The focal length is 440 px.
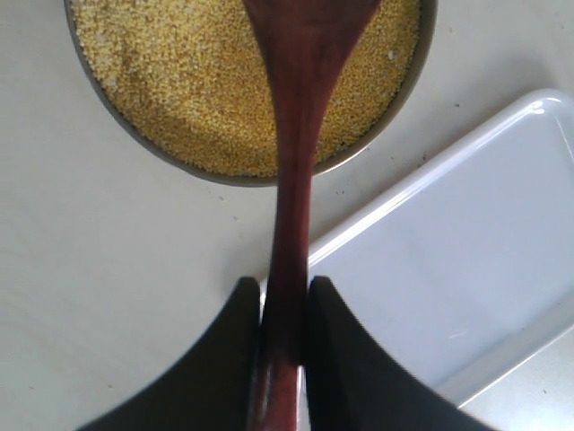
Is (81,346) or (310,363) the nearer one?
(310,363)

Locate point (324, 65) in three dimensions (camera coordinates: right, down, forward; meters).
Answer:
(0.009, -0.032, 0.107)

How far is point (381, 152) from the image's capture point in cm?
28.6

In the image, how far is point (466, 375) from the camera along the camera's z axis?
0.359m

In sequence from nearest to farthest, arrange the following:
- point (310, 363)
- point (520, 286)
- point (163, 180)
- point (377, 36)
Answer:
point (310, 363) < point (377, 36) < point (163, 180) < point (520, 286)

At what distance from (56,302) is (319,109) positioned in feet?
0.771

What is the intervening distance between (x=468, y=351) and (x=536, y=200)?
0.424ft

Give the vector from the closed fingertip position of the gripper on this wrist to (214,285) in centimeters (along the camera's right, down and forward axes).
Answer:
(-4.6, 2.6, 16.9)

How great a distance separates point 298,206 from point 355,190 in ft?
0.627

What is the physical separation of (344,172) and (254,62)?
0.351ft

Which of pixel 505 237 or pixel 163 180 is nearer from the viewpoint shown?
pixel 163 180

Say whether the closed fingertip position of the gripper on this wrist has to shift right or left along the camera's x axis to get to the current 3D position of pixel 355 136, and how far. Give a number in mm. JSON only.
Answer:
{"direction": "right", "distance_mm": 34}

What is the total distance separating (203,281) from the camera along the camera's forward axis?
0.287 m

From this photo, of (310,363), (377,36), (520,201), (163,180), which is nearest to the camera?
(310,363)

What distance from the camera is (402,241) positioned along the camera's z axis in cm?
31.0

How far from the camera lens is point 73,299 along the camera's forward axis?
0.272 m

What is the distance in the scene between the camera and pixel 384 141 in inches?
11.20

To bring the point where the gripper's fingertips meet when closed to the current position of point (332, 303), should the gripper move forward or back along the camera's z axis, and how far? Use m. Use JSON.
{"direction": "back", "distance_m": 0.019}

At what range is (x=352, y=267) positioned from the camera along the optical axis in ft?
1.007

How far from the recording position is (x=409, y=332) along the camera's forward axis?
336 millimetres

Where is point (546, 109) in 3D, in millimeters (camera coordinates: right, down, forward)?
(174, -59, 298)

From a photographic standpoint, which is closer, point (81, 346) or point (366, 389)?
point (366, 389)

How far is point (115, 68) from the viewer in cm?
18.4

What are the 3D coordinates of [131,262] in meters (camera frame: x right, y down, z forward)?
(-0.095, 0.040, 0.273)

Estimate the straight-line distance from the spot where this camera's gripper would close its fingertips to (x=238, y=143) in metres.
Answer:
0.102

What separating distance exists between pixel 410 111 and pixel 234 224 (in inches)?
5.23

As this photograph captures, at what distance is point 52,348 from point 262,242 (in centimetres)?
14.6
